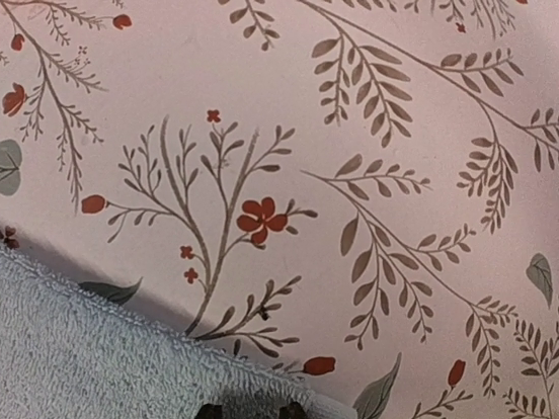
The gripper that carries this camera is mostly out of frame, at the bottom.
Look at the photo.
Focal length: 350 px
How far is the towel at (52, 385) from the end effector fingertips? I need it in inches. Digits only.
2.6
